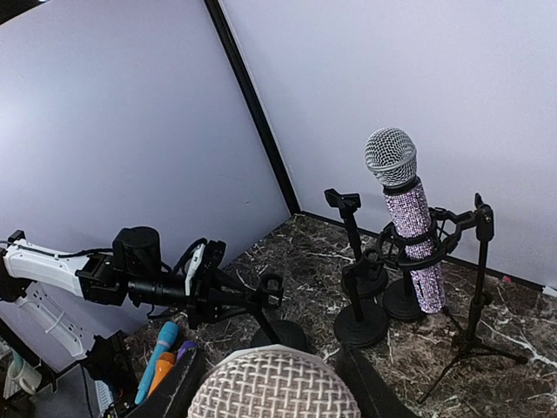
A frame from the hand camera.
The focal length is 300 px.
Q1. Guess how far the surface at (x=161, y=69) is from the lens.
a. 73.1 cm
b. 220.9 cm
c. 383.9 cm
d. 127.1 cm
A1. a. 73.1 cm

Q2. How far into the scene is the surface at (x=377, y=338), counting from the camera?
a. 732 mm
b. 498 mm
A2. b. 498 mm

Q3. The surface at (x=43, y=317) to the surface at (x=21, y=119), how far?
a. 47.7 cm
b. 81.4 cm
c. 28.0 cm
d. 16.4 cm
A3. a. 47.7 cm

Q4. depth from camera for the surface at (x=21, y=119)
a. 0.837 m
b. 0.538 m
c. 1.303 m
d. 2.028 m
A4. b. 0.538 m

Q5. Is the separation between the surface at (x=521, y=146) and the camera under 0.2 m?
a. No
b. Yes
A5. a. No

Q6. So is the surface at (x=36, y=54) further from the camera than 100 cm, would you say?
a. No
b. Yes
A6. a. No

